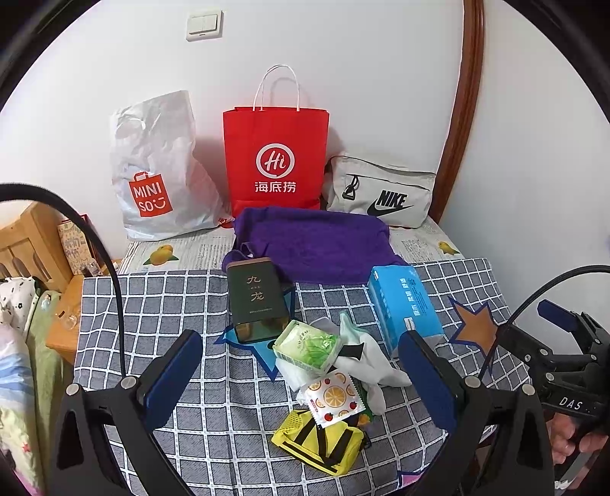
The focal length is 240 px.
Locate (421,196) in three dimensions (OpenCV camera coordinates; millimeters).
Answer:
(344, -196, 585)

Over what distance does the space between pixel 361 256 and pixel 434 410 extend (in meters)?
0.451

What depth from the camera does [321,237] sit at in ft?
1.779

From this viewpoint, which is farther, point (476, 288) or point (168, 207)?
point (476, 288)

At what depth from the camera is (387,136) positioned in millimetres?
611

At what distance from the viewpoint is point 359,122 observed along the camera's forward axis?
569 mm

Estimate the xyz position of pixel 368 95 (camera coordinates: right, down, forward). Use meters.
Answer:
(0.190, -0.477, 0.513)

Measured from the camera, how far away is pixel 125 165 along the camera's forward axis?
332 millimetres

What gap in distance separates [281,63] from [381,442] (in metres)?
0.785

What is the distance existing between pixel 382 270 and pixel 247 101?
0.516 meters

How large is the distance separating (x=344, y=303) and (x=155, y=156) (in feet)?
1.488

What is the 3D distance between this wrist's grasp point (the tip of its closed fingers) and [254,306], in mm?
200

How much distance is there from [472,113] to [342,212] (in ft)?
2.001

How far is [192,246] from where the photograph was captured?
0.491 meters

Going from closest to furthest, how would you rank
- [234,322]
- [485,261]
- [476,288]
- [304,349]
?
1. [304,349]
2. [234,322]
3. [476,288]
4. [485,261]

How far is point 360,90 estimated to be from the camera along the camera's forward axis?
499mm

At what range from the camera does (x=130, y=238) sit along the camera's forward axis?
1.573ft

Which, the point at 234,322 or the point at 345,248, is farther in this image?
the point at 345,248

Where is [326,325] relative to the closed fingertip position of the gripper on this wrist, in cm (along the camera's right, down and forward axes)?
(4.2, 6.2, 23.7)

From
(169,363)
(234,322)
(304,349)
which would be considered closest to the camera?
(169,363)

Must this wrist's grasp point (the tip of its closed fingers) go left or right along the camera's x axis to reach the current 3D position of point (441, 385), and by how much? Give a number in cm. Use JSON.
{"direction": "right", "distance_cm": 5.1}

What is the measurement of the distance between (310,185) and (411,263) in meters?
0.299

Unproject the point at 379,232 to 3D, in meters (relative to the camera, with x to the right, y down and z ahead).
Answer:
(0.187, -0.077, 0.532)

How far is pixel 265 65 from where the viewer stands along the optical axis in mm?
420

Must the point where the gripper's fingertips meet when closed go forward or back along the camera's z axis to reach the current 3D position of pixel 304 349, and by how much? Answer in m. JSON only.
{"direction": "forward", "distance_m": 0.138}

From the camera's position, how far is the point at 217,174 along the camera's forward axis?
60.2 cm

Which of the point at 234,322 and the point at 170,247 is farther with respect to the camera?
the point at 170,247
